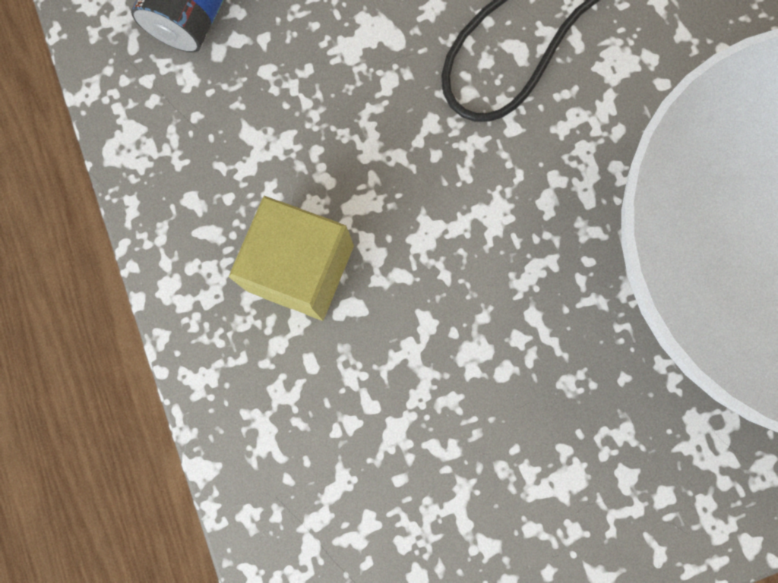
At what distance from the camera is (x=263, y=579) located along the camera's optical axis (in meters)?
0.301

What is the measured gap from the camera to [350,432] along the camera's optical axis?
31.1 cm

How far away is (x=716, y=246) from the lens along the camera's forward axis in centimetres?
31.4

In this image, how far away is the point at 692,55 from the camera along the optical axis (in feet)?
1.101

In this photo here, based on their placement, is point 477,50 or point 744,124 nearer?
point 744,124

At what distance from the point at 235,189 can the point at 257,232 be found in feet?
0.168

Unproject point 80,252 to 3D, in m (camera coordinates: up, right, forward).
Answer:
(0.066, -0.519, 1.229)

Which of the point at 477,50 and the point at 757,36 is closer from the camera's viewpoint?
the point at 757,36

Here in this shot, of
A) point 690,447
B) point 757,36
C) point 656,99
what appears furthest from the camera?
point 656,99

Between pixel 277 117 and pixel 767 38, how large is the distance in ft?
0.670

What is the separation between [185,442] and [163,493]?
91.3cm

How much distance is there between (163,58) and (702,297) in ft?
0.879

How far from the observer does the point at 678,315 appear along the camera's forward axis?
30.1 centimetres

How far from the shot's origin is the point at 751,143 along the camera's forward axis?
31.3 cm

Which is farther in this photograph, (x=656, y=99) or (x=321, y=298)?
(x=656, y=99)

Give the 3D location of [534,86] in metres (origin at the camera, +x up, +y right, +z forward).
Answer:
(0.093, 0.066, 0.333)

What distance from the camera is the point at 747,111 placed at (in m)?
0.304

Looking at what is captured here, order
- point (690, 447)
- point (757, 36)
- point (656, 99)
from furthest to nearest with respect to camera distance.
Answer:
point (656, 99)
point (690, 447)
point (757, 36)

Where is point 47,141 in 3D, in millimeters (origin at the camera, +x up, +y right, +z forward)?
(261, -594, 1270)

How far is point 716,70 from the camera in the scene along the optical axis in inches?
10.87

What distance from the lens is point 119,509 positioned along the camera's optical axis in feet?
3.762

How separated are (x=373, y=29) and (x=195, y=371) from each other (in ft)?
0.586

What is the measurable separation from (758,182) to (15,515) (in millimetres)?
1192
